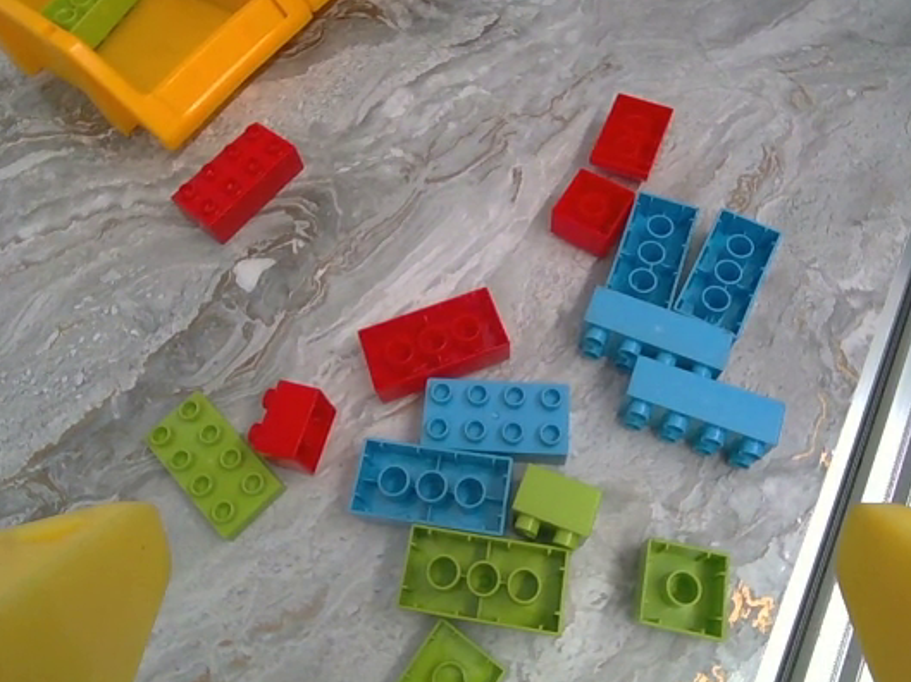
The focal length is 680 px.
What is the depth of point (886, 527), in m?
0.082
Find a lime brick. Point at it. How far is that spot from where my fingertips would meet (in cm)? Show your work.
Where the fingertips would meet: pixel (500, 542), depth ≈ 9.3 cm
Lime brick: pixel (557, 507), depth ≈ 26.3 cm
Forward = object depth − fingertip depth = 26.3 − 9.3 = 17.0 cm
Right of the fingertips ≈ 2.5 cm
Down from the fingertips ≈ 5.0 cm
Distance = √(forward² + right² + down²) = √(17.0² + 2.5² + 5.0²) = 17.9 cm
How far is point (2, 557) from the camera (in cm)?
7.3
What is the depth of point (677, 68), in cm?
40.8
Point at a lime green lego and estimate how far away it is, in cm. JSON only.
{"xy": [231, 486], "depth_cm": 29.3}
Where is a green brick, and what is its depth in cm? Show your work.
Position in the image: (500, 581)
Edges: (405, 567), (563, 592)
Size in pixels = √((563 − 405)² + (592 − 567)²) = 160 px
Real size ≈ 6.3 cm
Distance = focal length × real size ÷ size in pixels = 680 × 6.3 ÷ 160 = 26.8 cm
